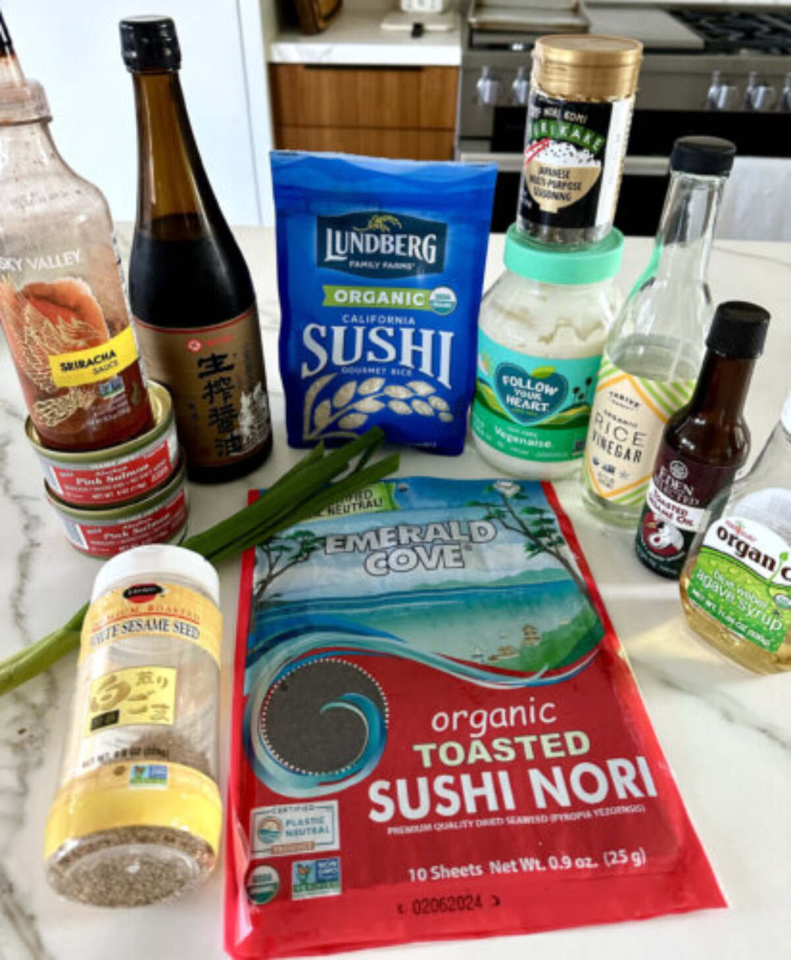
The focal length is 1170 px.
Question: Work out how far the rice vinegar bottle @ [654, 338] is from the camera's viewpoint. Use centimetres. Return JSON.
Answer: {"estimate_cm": 74.8}

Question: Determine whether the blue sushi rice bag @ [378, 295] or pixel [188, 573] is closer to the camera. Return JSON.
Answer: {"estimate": "pixel [188, 573]"}

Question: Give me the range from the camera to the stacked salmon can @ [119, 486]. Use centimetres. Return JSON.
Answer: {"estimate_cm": 69.1}

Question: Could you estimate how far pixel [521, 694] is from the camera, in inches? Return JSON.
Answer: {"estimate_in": 25.6}

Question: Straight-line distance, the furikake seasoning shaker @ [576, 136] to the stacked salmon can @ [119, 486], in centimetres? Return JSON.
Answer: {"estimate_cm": 33.4}

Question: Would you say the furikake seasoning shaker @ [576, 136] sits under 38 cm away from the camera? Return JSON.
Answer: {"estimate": false}

